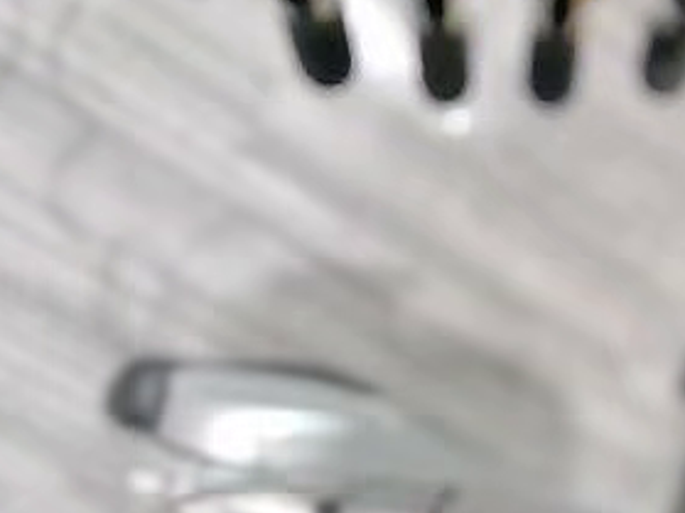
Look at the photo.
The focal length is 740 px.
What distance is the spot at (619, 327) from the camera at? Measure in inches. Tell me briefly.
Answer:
In camera coordinates, the spot at (619, 327) has a depth of 24.3 inches.
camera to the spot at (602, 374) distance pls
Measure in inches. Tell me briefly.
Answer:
The spot at (602, 374) is at a depth of 23.8 inches.
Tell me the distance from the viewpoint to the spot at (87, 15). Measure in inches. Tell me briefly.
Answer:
Seen from the camera, the spot at (87, 15) lies at a depth of 22.0 inches.
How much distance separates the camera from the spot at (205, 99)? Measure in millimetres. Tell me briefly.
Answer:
The spot at (205, 99) is at a depth of 569 millimetres.
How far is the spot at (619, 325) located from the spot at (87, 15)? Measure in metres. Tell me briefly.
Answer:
From the spot at (619, 325) to the spot at (87, 15) it is 0.481 metres.
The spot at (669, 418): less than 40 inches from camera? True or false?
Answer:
true
